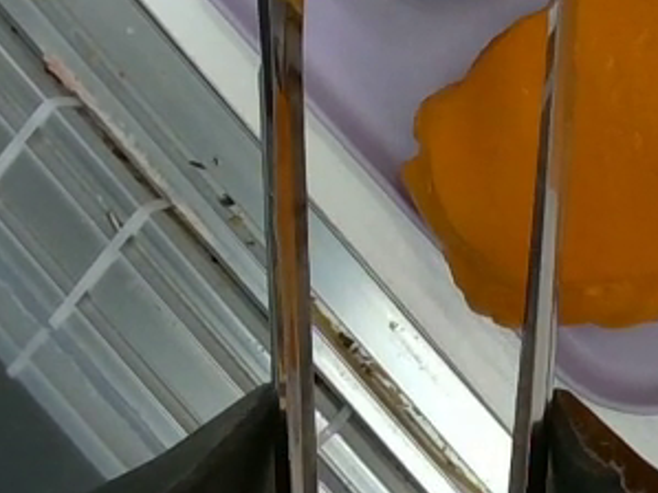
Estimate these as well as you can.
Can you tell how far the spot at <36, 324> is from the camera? 33.8 cm
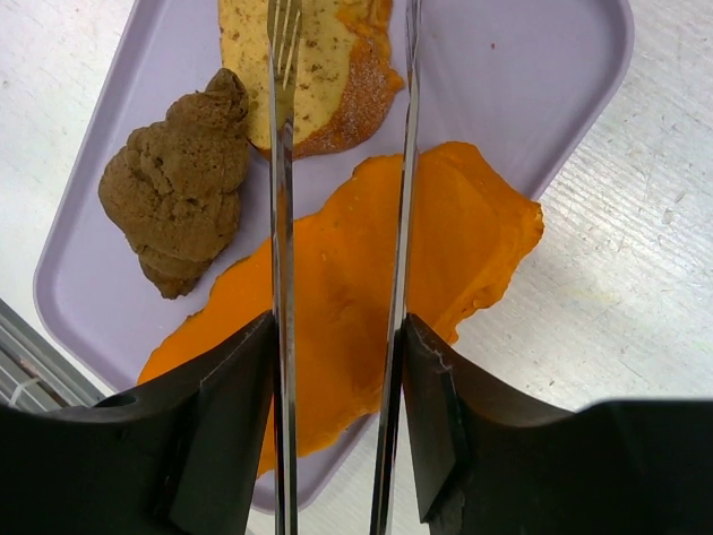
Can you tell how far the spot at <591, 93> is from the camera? 18.1 cm
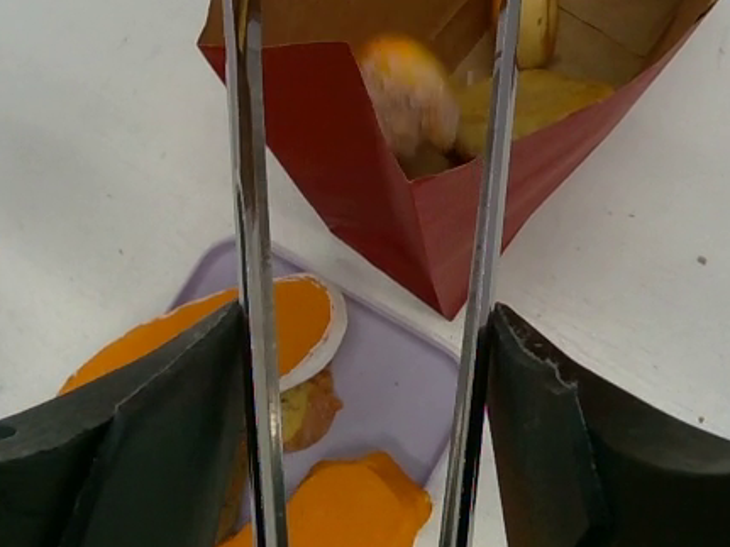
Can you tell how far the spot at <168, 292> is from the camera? 50.1 cm
